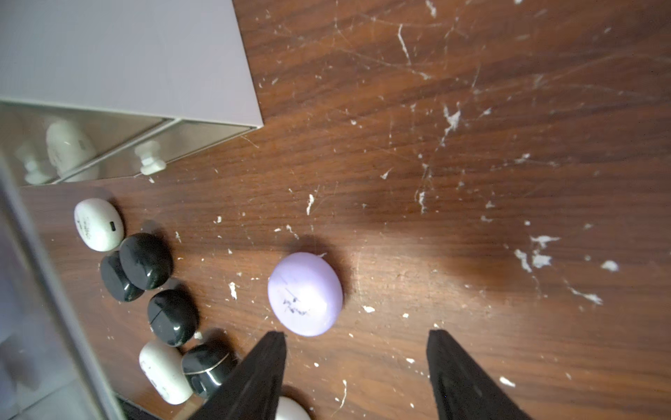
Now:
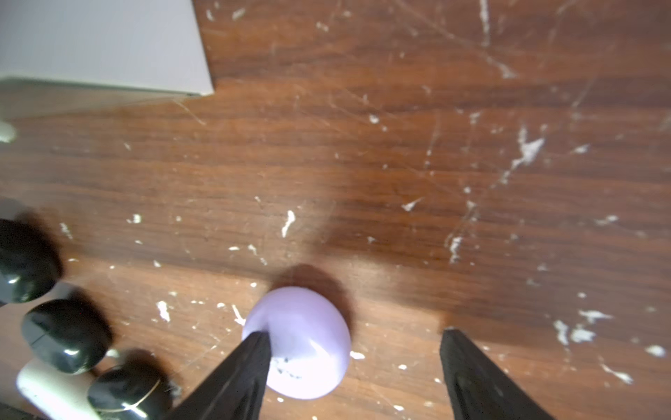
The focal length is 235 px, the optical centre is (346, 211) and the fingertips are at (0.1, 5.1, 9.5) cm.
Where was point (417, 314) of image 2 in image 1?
[406, 262]
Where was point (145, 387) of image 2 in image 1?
[219, 356]
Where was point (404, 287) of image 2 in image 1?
[393, 240]
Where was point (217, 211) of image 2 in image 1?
[266, 204]
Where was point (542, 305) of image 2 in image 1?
[499, 237]
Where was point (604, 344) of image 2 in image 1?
[562, 266]
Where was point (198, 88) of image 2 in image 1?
[255, 123]
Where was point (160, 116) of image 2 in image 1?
[234, 147]
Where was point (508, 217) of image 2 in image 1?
[452, 170]
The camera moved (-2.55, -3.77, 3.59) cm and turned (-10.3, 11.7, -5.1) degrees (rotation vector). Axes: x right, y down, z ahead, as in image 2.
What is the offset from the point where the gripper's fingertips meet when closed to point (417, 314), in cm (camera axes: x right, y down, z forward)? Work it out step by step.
Match in image 1: (406, 262)
Lens distortion: small
With the camera's turn undone = (406, 262) rotated by (10.3, -11.7, 5.1) degrees = (353, 221)
Disparity in y = 221 - 314 = -93 px
Pixels from centre = 221 - 211 = 10 px
Depth = (focal length * move down - pixels from centre * move ahead) / disparity = (235 * (-3.77) - 10 * 3.59) / (-93) = (-885.95 - 35.9) / (-93) = -921.85 / (-93) = 9.9 cm
Right of the camera ~ 3.0 cm
Down from the camera ~ 4.1 cm
From the fingertips = (right, down, depth) - fingertips = (3.0, 4.1, 9.9) - (0.1, 5.1, 9.5) = (2.9, -1.0, 0.4) cm
Between the fingers? maybe
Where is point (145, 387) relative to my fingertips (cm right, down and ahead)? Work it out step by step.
Match in image 1: (219, 356)
Lens distortion: small
With the camera's turn undone = (219, 356) rotated by (10.3, -11.7, 5.1) degrees = (152, 305)
Disparity in y = 305 - 387 = -82 px
Pixels from centre = 305 - 211 = 94 px
Depth = (focal length * move down - pixels from centre * move ahead) / disparity = (235 * (-3.77) - 94 * 3.59) / (-82) = (-885.95 - 337.46) / (-82) = -1223.41 / (-82) = 14.9 cm
Right of the camera ~ -12.8 cm
Down from the camera ~ 10.5 cm
From the fingertips = (right, down, depth) - fingertips = (-12.8, 10.5, 14.9) - (0.1, 5.1, 9.5) = (-12.9, 5.4, 5.4) cm
Between the fingers? no
